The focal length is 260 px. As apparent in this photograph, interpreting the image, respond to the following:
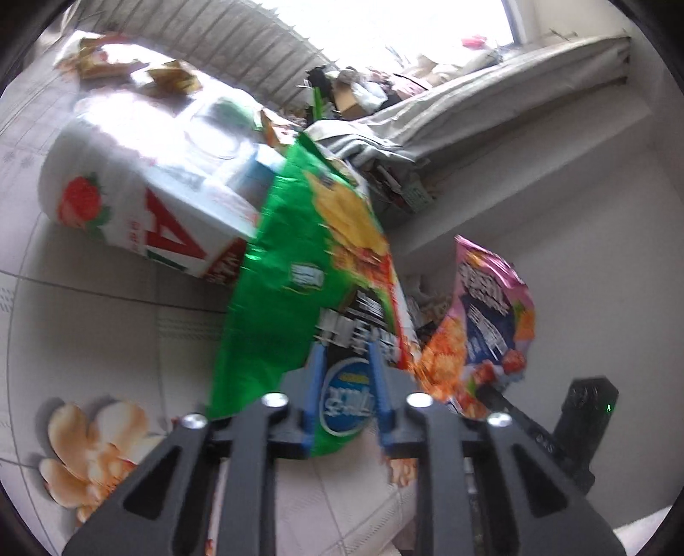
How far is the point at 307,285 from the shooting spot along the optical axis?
6.36 inches

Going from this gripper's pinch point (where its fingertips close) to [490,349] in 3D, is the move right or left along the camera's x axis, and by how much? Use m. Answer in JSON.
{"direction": "right", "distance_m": 0.151}

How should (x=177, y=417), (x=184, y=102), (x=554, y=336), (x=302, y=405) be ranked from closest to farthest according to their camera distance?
(x=302, y=405) < (x=177, y=417) < (x=184, y=102) < (x=554, y=336)

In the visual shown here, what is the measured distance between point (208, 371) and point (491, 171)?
150.0cm

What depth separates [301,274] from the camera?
15.9cm

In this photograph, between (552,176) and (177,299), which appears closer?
(177,299)

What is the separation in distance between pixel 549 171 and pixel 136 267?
62.02 inches

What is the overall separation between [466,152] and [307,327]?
1.443 meters

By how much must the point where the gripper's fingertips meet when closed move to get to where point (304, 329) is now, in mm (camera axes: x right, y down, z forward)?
(-22, -10, 28)

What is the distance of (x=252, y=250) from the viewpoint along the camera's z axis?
0.141 meters

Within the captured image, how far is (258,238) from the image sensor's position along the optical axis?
144 mm

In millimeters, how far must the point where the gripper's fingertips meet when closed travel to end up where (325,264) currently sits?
65

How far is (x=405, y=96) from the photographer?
1.116 meters

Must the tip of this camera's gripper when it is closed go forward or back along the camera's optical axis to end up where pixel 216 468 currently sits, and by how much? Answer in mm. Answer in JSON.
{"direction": "back", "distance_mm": 75}

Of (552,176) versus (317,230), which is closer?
(317,230)

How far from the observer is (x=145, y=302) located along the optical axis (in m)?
0.138

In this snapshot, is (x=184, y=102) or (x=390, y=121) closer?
(x=184, y=102)

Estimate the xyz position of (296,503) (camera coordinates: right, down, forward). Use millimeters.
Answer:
(-34, 163, 149)

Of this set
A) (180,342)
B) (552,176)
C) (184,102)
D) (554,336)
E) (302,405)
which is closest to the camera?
(302,405)

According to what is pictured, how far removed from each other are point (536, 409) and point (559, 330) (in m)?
0.576

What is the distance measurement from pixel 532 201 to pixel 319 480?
1658 millimetres

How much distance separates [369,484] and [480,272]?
23.9cm

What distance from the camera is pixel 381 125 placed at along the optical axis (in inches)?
39.87

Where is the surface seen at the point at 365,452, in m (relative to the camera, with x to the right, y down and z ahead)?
(0.024, 0.166, 0.230)

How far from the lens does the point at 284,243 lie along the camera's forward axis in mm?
154

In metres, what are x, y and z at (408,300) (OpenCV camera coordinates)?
(0.418, 0.077, 1.607)

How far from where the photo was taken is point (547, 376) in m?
1.318
